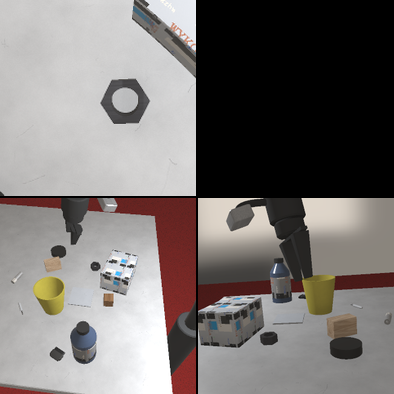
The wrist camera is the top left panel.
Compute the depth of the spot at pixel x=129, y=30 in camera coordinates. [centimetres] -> 23.8 cm.
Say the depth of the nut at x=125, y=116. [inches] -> 9.0 in.
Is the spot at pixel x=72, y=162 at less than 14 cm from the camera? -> Nope.
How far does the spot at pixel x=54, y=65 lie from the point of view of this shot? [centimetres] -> 24.6 cm.
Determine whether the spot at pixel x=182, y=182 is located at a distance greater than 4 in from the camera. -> Yep.
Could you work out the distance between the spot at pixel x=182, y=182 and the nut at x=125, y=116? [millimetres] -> 78 mm.
